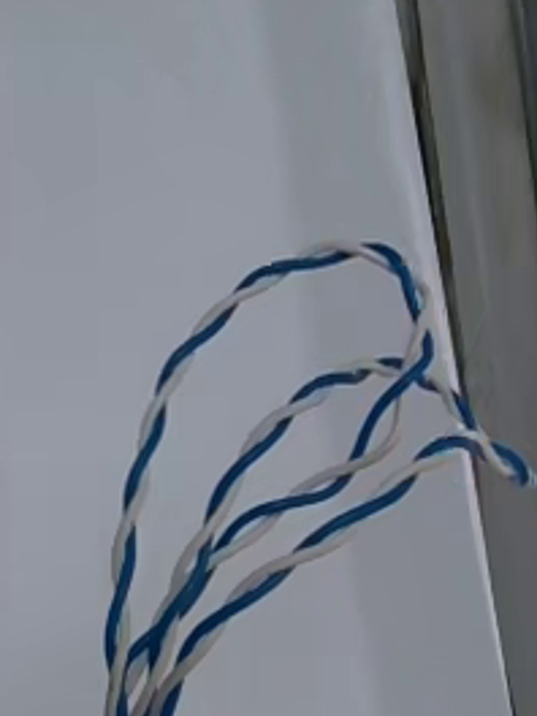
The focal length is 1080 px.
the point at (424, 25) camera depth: 0.209 m
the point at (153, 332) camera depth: 0.211 m
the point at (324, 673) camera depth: 0.218 m
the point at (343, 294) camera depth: 0.214 m
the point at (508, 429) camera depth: 0.206 m
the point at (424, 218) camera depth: 0.214 m
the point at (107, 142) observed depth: 0.208 m
